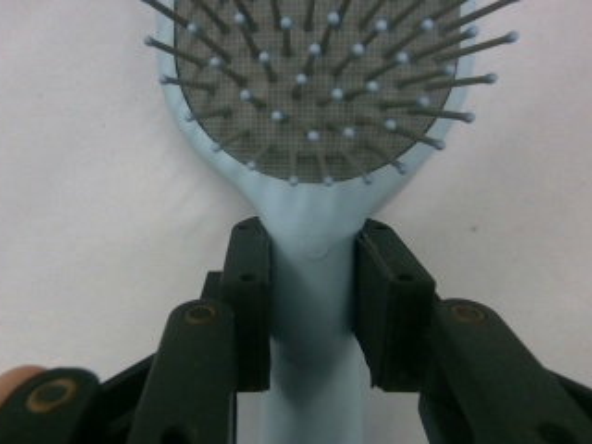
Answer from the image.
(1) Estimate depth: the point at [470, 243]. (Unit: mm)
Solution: Maybe 117 mm.
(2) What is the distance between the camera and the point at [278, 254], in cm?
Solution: That's 8.8 cm.
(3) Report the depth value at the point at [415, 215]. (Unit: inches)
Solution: The camera is 4.5 in from the point at [415, 215].
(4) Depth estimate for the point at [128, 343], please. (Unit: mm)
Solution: Depth: 114 mm.
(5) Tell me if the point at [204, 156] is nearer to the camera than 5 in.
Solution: yes
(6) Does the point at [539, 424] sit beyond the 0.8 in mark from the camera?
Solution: yes
